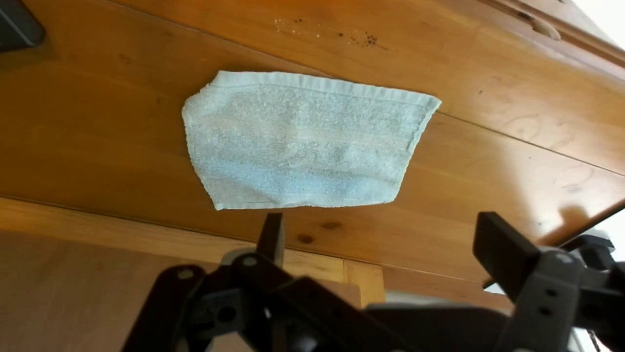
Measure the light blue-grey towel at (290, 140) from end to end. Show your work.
Actual size: about 24.4 cm
Edge pixels: (187, 140), (418, 140)
Size in the image = 418 - 187 = 231 px
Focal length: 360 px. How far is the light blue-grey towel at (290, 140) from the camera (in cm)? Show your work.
Depth = focal length * actual size / size in the image = 360 * 24.4 / 231 = 38.0 cm
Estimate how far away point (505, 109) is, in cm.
35.1
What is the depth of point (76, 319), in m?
0.402
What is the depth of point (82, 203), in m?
0.462
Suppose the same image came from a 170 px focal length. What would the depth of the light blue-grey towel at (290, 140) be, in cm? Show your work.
Depth = focal length * actual size / size in the image = 170 * 24.4 / 231 = 18.0 cm
